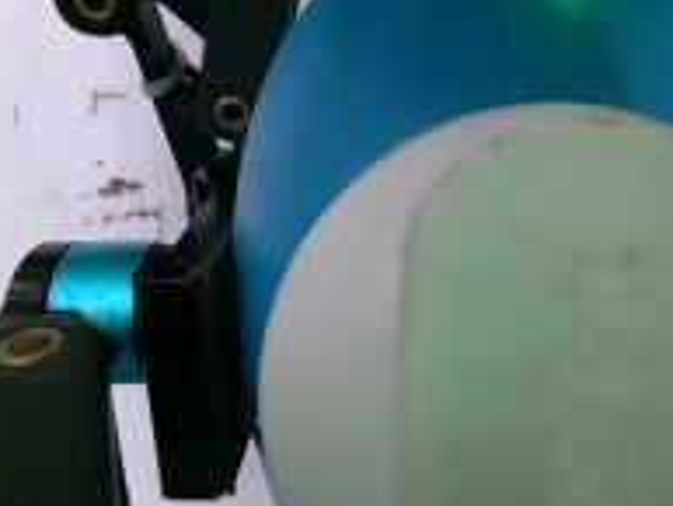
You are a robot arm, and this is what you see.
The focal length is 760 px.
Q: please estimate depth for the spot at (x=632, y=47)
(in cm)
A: 6 centimeters.
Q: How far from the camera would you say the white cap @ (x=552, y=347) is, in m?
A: 0.05 meters.
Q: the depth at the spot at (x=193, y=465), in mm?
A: 89 millimeters.
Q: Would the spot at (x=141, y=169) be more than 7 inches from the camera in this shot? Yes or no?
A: Yes.
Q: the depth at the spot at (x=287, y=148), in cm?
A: 7 centimeters.
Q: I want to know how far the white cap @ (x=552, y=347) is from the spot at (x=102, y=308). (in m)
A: 0.05 meters.
